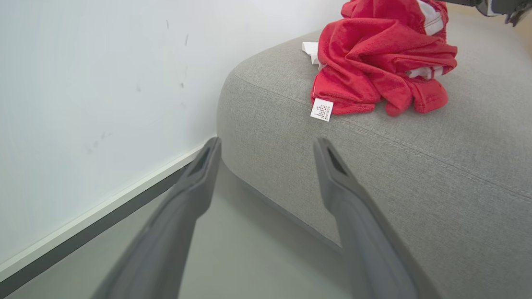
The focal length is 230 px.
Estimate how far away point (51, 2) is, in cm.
29.9
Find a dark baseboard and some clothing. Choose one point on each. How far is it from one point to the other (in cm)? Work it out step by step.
Dark baseboard: at (78, 236), depth ≈ 45.2 cm
Clothing: at (380, 64), depth ≈ 30.2 cm
Difference in the image plane ≈ 60.9 cm
Depth difference = 45.2 - 30.2 = 15.0 cm
Straight-line distance = √(difference in the image plane² + depth difference²) = √(60.9² + 15.0²) = 62.7 cm
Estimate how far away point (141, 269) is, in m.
0.056
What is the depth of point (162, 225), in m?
0.067
